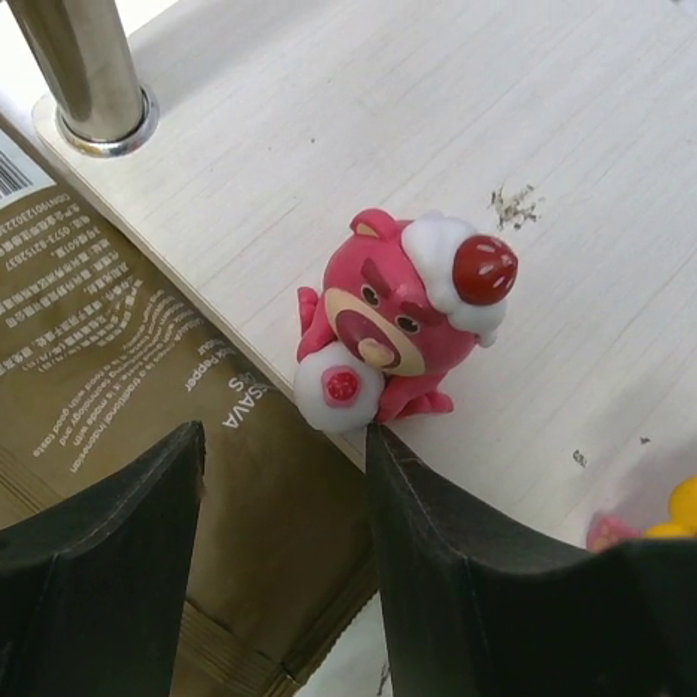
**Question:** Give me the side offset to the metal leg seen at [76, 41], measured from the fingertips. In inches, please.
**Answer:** 2.0 inches left

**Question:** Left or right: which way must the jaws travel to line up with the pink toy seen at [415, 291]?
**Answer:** right

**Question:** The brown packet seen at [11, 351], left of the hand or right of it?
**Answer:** left

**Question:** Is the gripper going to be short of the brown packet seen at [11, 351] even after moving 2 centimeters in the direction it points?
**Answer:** yes

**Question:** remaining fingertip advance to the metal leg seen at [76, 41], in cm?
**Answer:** 7.3 centimeters

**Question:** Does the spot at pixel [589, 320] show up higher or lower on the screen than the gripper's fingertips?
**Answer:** higher

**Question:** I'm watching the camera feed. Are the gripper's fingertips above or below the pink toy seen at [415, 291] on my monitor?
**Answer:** below

